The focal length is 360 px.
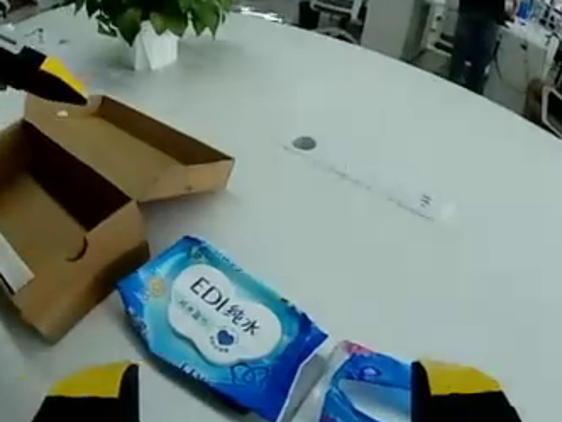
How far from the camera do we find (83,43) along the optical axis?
2.947 feet

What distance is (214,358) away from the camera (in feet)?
0.906

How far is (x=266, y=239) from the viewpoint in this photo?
419 millimetres

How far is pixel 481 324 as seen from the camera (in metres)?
0.354

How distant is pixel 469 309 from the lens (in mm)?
368

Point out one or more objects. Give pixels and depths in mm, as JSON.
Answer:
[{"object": "open shoe box", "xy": [77, 207], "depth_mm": 418}, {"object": "white worktop", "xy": [439, 266], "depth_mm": 412}, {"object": "blue wipes pack", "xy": [229, 324], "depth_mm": 298}]

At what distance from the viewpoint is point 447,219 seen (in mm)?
475

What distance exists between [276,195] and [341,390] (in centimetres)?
28.3

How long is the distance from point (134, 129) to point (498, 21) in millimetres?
2605

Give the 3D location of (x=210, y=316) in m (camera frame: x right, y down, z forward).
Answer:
(-0.062, 0.093, 0.301)

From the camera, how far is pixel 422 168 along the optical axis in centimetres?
55.8

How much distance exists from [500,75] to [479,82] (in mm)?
217

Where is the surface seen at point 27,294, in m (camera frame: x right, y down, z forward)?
(-0.211, 0.070, 0.238)

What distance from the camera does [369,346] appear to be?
0.330 m

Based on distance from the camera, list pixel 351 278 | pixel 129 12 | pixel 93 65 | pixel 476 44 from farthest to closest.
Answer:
pixel 476 44
pixel 93 65
pixel 129 12
pixel 351 278

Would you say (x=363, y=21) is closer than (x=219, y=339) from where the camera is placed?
No

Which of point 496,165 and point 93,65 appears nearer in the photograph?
point 496,165

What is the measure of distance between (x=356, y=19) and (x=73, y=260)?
10.546 ft
